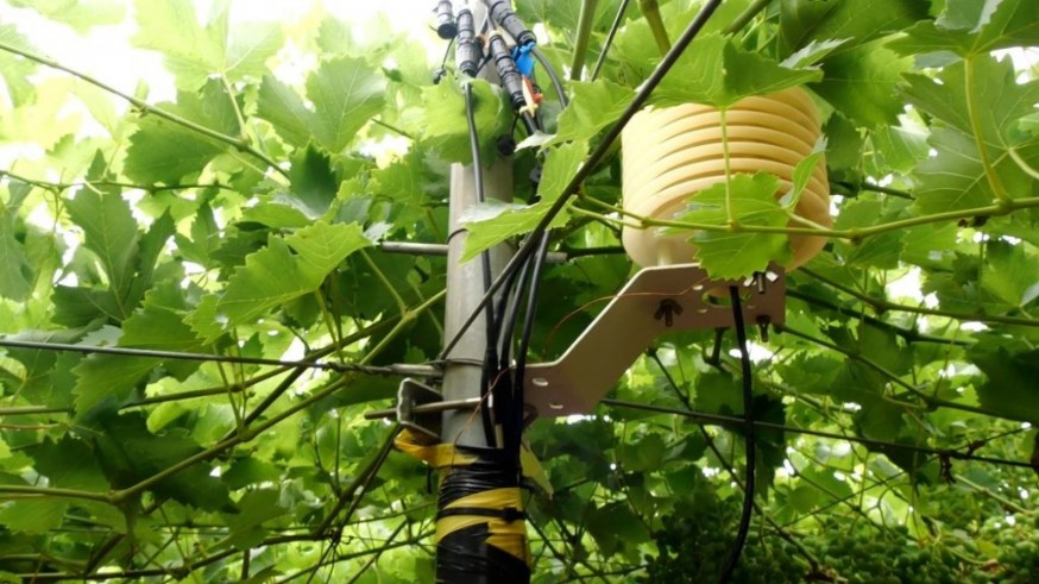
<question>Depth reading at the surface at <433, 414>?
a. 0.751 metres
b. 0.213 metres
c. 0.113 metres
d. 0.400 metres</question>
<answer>a</answer>
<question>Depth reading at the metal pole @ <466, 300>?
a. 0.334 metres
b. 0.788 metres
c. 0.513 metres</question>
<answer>b</answer>
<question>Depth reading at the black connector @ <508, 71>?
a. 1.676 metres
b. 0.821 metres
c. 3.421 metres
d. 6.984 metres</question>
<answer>b</answer>
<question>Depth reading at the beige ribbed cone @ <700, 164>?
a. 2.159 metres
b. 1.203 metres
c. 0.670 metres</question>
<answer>c</answer>
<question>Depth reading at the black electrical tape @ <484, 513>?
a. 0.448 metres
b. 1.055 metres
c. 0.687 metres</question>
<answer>c</answer>
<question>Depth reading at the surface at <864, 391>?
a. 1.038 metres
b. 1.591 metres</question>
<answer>a</answer>
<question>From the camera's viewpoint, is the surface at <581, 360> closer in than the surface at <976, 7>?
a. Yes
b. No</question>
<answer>b</answer>
